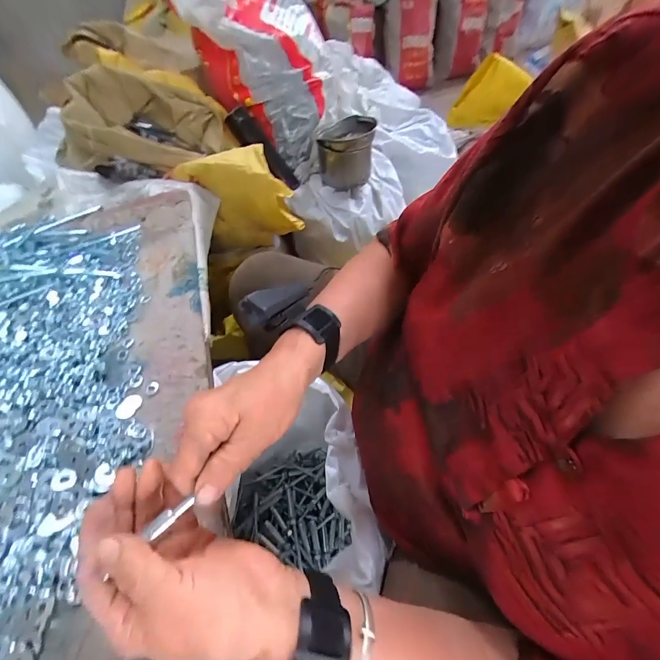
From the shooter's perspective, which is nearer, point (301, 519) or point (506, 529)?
point (506, 529)

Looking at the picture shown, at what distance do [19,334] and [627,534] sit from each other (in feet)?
1.848

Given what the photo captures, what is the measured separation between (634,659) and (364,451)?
0.274 meters

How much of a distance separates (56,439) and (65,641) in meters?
0.166

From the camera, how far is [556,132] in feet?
0.678

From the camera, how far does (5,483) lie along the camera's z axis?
311mm

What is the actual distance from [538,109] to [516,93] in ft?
5.946

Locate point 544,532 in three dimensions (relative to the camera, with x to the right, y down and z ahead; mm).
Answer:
(121, 114, 196)

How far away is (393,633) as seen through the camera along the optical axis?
0.228 metres

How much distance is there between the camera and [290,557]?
23.29 inches

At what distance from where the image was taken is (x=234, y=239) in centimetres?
77.9

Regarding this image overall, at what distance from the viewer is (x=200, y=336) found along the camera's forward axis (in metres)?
0.425

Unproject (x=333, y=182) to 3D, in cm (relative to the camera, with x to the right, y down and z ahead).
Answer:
(1.0, -38.9, 91.5)

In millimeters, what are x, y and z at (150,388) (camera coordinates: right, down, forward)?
(-201, 65, 389)

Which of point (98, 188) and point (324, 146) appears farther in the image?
point (324, 146)

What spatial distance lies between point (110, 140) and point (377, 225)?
579 millimetres

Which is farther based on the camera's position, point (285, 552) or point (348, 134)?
point (348, 134)

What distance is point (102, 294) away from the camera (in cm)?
47.4

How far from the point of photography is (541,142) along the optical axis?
212mm

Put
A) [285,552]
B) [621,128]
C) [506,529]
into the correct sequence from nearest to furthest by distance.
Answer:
[621,128], [506,529], [285,552]

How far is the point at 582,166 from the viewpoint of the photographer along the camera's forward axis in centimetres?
19.8

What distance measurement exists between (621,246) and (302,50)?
95.6cm

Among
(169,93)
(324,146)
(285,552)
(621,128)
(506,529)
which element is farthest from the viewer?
(324,146)
